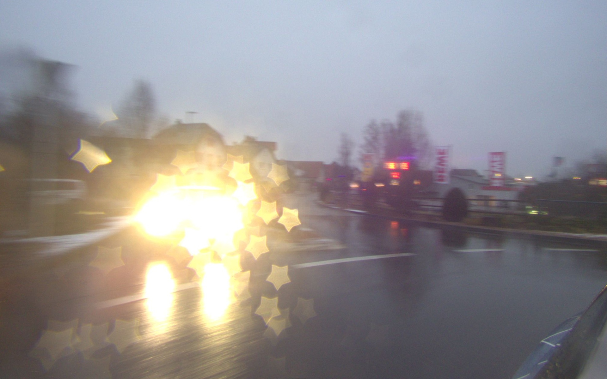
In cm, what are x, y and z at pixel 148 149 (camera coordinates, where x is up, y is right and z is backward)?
(199, -855, -1773)

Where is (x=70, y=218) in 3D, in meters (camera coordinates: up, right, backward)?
(-0.88, -6.54, -8.94)

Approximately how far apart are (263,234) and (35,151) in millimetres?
11386

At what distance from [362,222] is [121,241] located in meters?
18.6

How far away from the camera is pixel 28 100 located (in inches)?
530

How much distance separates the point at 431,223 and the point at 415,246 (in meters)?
3.50

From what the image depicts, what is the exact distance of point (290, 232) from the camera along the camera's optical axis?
28.6ft

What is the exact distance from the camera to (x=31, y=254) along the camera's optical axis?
570 cm

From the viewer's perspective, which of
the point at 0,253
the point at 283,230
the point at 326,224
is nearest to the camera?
the point at 0,253

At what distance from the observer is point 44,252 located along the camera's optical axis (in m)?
5.88

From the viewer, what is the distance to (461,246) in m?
14.9

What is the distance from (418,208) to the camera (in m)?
21.0

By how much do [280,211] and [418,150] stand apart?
1016 centimetres

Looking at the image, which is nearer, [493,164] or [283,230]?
[283,230]

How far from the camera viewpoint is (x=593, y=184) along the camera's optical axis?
23.9 m

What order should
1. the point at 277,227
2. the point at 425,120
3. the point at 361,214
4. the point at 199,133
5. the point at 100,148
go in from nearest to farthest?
the point at 277,227 → the point at 100,148 → the point at 425,120 → the point at 361,214 → the point at 199,133

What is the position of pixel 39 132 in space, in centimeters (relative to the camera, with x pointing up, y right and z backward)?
(213, -1080, -1304)

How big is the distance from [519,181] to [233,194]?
2691 inches

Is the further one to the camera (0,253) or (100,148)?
(100,148)

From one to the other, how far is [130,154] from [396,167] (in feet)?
46.1

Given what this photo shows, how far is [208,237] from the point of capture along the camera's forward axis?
288 inches

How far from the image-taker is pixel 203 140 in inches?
1849

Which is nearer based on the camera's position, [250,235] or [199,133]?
[250,235]
